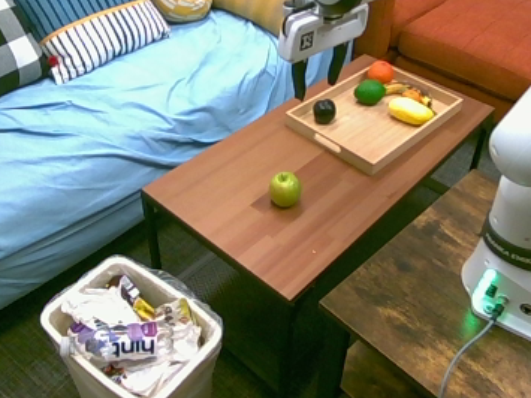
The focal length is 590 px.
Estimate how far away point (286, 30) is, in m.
0.998
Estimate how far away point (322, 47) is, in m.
1.063
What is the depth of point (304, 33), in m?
1.015
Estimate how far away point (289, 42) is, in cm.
100.6
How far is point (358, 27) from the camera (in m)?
1.111
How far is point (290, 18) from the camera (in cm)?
99.2
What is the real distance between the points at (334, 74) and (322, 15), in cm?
16.1
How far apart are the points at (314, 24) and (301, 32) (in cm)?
3.3
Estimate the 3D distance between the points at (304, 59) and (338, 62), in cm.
10.6
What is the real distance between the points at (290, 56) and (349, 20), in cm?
15.0
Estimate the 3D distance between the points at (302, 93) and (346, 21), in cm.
15.2
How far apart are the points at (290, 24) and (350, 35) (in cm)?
15.9
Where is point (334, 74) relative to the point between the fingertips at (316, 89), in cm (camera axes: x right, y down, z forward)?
3.5, -2.9, 0.8
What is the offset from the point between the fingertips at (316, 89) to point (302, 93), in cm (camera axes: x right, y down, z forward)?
-2.9, 1.0, -4.0
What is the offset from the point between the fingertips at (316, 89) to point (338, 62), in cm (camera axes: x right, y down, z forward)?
4.2, -5.1, -1.0
